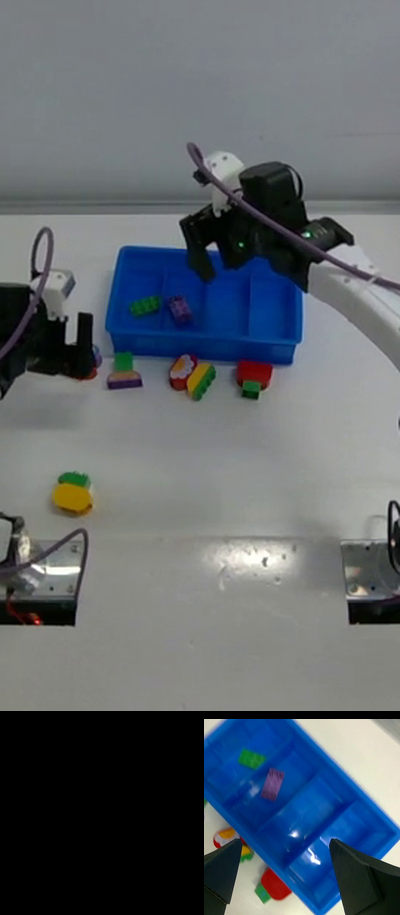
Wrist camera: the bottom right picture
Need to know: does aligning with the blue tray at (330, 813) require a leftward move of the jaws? nope
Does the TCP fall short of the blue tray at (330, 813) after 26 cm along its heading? nope
